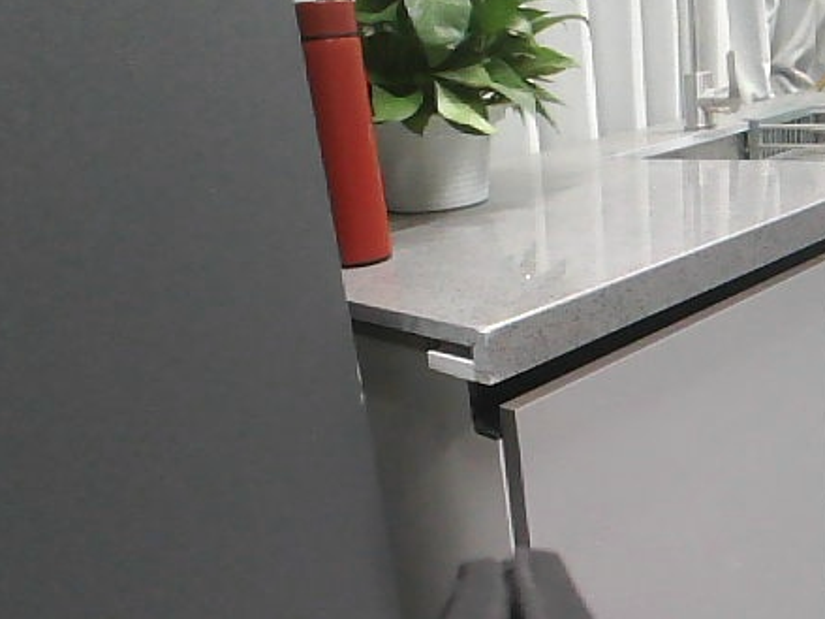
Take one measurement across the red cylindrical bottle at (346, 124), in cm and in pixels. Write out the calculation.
Real size ~ 23.2 cm
Edge pixels: (324, 0), (370, 261)
Size in the image = sqrt((370 - 324)**2 + (261 - 0)**2) = 265 px
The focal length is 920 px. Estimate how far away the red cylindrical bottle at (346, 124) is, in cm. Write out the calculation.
Depth = focal length * real size / size in the image = 920 * 23.2 / 265 = 80.5 cm
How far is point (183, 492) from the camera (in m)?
0.519
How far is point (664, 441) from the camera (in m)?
0.831
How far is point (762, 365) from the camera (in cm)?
93.1
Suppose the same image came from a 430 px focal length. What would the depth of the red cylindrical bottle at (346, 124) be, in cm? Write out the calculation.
Depth = focal length * real size / size in the image = 430 * 23.2 / 265 = 37.6 cm
